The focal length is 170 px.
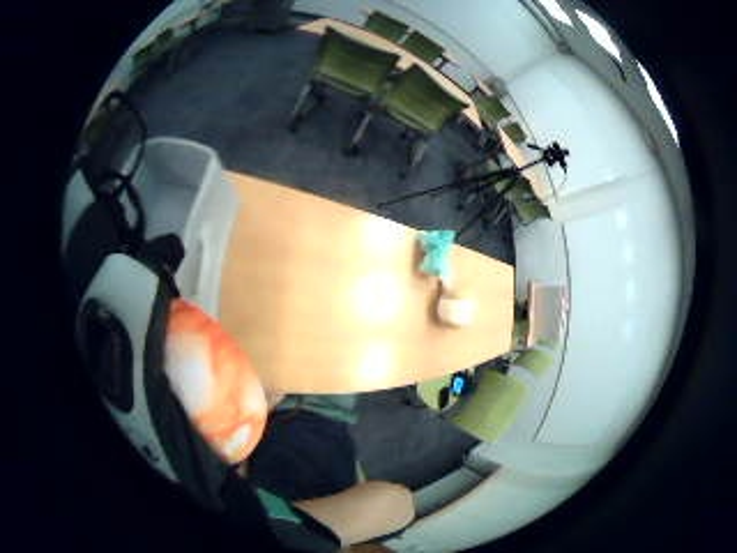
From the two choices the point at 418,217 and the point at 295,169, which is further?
the point at 418,217

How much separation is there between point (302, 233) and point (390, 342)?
35.0cm

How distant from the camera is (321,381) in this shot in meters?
0.353

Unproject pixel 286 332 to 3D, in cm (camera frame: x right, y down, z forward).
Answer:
(-18.9, 14.5, 33.6)

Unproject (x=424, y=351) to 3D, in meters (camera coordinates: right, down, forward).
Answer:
(0.154, 0.260, 0.484)

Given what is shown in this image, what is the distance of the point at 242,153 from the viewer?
0.922 meters

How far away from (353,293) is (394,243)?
182 mm

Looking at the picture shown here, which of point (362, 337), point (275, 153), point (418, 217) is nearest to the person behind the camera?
point (362, 337)

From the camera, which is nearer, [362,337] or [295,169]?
[362,337]

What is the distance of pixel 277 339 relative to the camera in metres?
0.326

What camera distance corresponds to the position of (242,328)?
0.970ft

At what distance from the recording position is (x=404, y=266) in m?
0.483

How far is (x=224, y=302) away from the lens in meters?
0.284

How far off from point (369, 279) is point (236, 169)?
127.4 centimetres

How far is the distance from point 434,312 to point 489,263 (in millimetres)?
402

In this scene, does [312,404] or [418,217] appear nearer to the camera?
[312,404]

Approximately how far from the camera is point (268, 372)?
1.001ft

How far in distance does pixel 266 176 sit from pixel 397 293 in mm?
1194

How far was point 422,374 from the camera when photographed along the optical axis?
18.73 inches

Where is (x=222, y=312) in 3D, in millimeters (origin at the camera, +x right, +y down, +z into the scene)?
(-316, 96, 279)

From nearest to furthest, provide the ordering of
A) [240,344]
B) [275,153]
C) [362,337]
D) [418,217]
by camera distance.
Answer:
[240,344] → [362,337] → [275,153] → [418,217]

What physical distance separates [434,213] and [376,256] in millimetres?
1374

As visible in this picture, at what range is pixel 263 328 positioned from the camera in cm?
31.6
